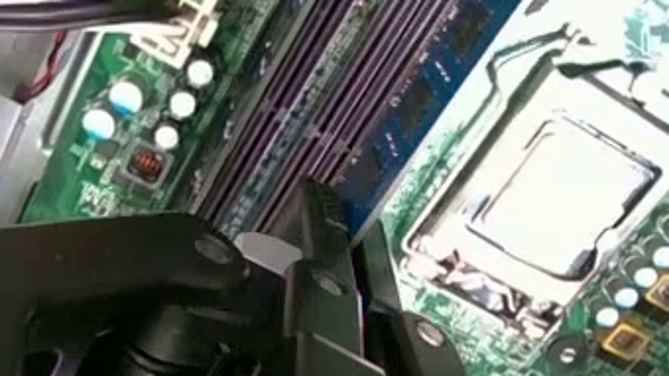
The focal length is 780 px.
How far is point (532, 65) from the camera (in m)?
0.184
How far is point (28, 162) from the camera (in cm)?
20.8
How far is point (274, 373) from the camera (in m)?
0.101
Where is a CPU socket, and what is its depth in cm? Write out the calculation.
Location: (559, 182)
Edge pixels: (469, 300), (627, 96)
Span in the image = √((627 - 469)² + (300 - 96)²) = 258 px
Real span ≈ 6.5 cm
Depth = focal length · real span / span in the image = 780 · 6.5 / 258 = 19.7 cm
